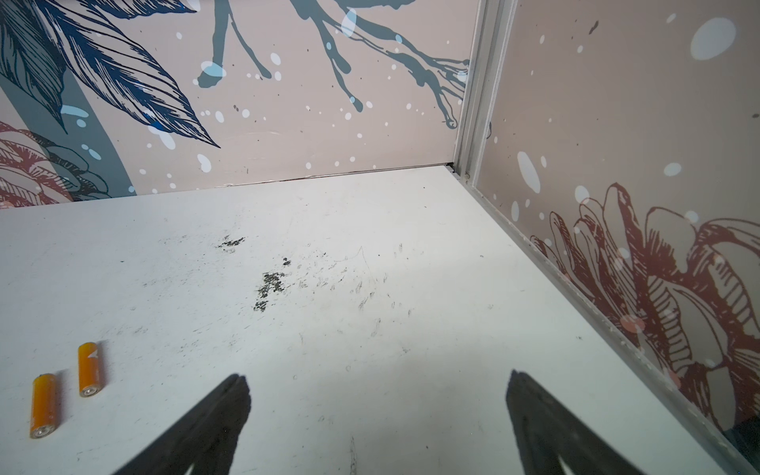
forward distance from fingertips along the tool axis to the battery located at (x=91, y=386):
6.3 centimeters.
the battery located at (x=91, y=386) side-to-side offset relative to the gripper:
Left: 20.2 centimeters.
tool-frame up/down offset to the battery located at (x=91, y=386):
Down: 8.8 centimeters.
